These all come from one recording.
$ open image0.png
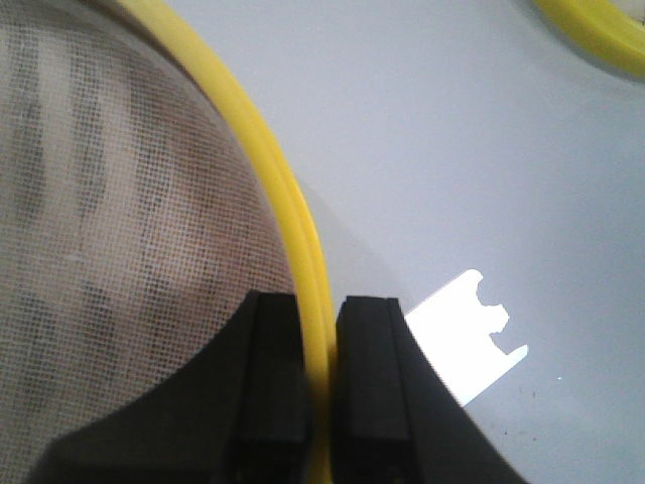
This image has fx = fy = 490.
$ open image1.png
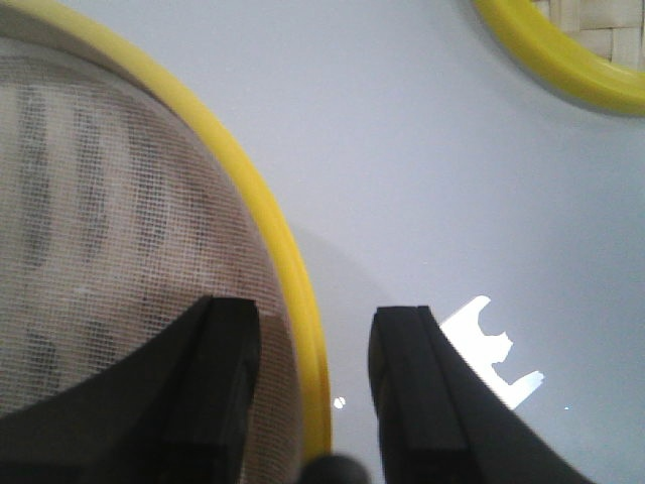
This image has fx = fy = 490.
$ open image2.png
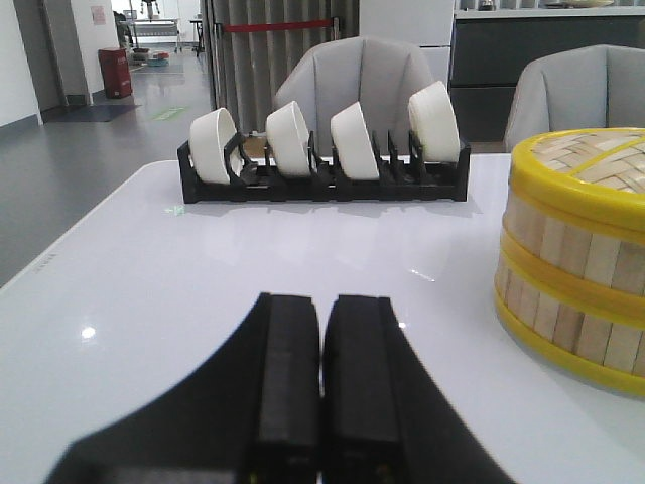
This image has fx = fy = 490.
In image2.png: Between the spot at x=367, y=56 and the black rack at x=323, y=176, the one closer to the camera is the black rack at x=323, y=176.
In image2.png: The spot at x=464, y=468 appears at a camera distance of 6.5 cm.
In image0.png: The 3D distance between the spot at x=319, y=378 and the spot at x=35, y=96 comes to 11.5 cm.
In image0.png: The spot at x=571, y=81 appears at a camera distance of 26.7 cm.
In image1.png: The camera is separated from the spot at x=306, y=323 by 12.9 cm.
